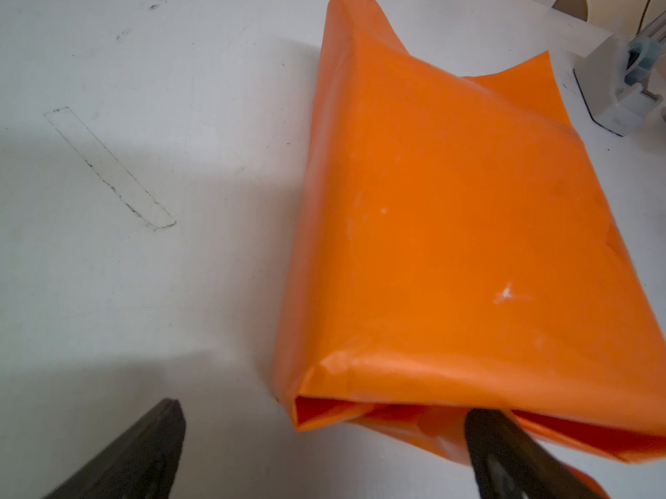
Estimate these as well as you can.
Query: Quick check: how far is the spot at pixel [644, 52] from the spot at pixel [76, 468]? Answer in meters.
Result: 0.597 meters
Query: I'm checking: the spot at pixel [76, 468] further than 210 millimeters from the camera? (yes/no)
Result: no
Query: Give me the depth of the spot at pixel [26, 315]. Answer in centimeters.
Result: 11.4 centimeters
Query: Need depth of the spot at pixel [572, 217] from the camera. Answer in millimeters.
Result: 138 millimeters
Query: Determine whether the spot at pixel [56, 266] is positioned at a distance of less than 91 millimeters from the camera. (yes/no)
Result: no
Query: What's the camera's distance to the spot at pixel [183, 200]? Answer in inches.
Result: 6.0 inches
